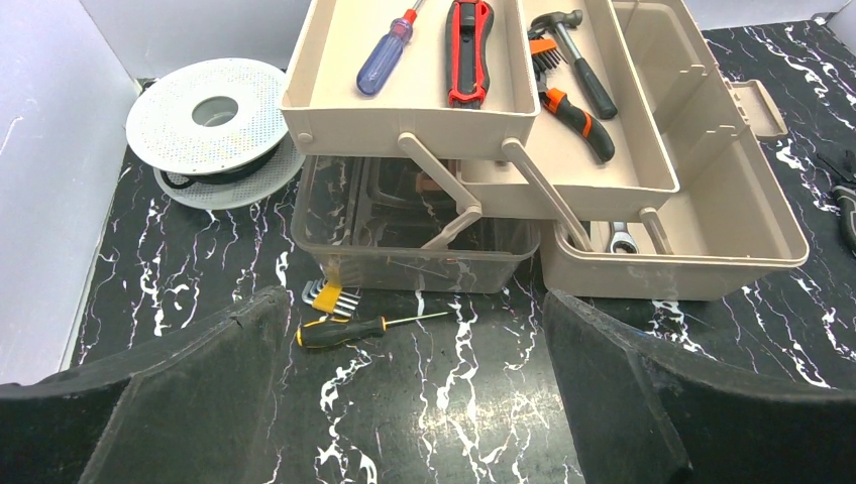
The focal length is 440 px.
Tell me the sideways distance I'd have to cover to line up with the blue screwdriver located at <376, 71>.
A. right 3 cm B. left 3 cm

B

Tell me the sideways distance I'd have to cover to line up with the yellow-handled screwdriver located at <325, 333>.
A. right 9 cm B. left 9 cm

B

Along the gripper's pointing direction, would the yellow-handled screwdriver located at <325, 333> lie beyond a 20 cm advance?
A. No B. Yes

A

How far into the scene is the blue screwdriver located at <376, 71>, counting from the camera?
A. 34 cm B. 17 cm C. 66 cm D. 129 cm

A

